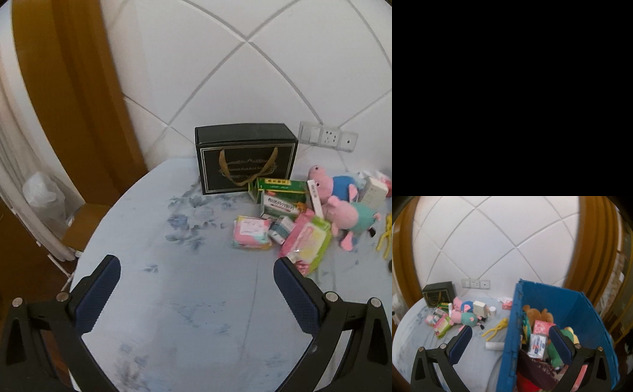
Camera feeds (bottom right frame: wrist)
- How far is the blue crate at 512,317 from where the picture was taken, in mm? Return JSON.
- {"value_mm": 279}
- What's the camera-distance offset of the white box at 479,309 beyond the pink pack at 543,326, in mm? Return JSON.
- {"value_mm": 115}
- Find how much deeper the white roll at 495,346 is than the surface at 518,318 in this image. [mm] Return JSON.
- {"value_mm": 179}
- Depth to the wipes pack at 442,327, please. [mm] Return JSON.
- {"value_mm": 456}
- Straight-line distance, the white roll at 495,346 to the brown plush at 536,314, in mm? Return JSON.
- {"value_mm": 284}
